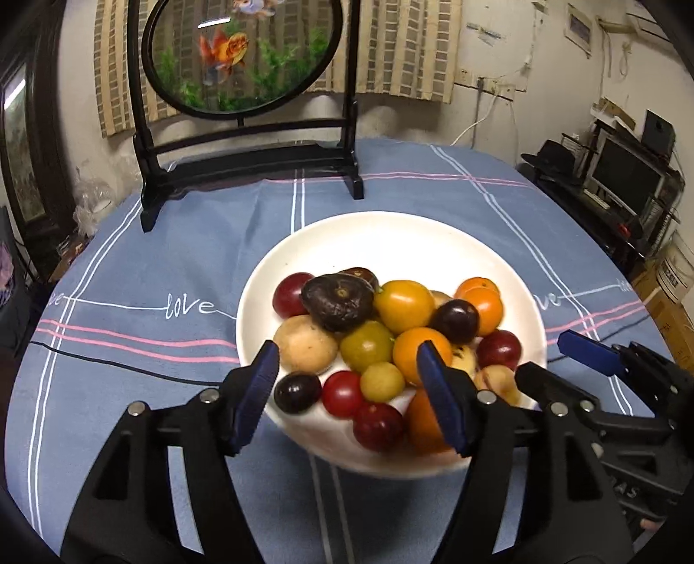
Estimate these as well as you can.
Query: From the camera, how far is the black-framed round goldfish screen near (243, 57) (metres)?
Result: It's 0.264 m away.
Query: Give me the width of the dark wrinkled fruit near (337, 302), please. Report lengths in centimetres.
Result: Approximately 4.4 cm.
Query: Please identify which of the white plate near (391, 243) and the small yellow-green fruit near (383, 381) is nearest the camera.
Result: The small yellow-green fruit is in front.
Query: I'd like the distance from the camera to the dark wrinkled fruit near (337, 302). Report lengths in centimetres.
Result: About 16.6 cm from the camera.
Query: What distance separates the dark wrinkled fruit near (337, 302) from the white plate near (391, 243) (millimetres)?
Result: About 138 mm, straight-line.
